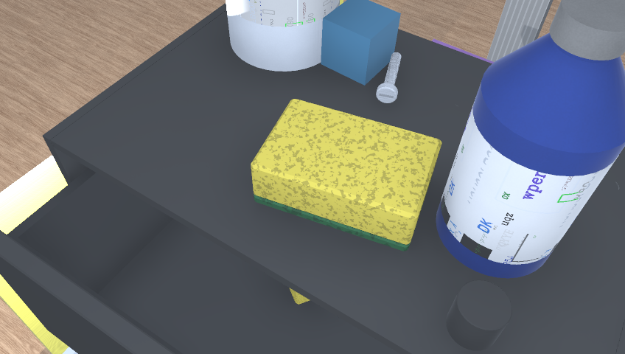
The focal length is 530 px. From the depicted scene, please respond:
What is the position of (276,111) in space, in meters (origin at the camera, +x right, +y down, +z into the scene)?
(-0.026, -0.047, 0.380)

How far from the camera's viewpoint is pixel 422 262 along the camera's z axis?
0.991 ft

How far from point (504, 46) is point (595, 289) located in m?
1.951

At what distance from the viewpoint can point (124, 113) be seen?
37.5 cm

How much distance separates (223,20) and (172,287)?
234mm

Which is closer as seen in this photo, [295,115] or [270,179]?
[270,179]

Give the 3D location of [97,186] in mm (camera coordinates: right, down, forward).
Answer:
(-161, 7, 397)

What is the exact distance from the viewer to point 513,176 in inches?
9.42

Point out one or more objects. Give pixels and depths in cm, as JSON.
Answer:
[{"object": "cube", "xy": [359, 39], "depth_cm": 37.6}, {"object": "bottle", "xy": [537, 142], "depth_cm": 22.1}, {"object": "bolt", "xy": [388, 88], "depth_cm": 37.7}, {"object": "sponge", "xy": [346, 172], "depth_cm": 29.8}]

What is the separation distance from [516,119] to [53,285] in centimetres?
25.7

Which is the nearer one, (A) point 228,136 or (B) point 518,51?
(B) point 518,51

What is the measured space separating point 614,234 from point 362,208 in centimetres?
15.7

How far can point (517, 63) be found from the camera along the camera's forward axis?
23.0 cm

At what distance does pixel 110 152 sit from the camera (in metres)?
0.351

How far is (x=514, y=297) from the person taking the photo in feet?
0.949

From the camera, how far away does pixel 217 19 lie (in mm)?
452

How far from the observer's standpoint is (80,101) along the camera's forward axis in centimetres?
270.6

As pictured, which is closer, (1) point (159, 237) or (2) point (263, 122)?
(2) point (263, 122)
